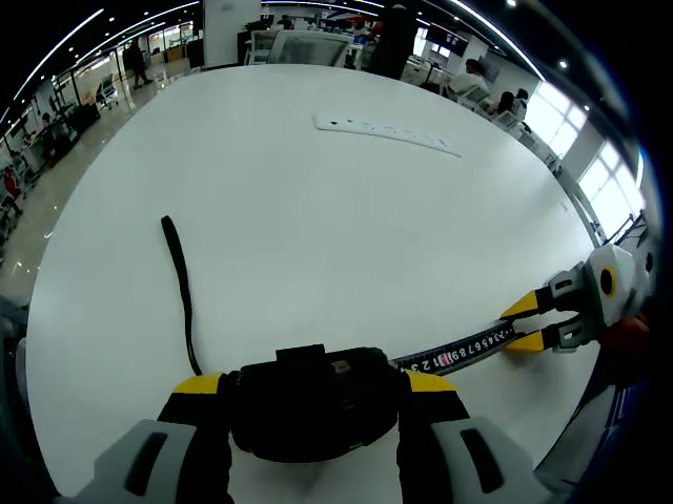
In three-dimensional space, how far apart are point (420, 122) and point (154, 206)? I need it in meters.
0.510 meters
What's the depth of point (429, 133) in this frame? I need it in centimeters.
35.6 centimeters
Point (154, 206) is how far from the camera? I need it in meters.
0.191 meters
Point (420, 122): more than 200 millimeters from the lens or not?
yes
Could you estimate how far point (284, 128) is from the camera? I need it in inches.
11.0 inches
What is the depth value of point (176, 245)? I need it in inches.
6.7 inches
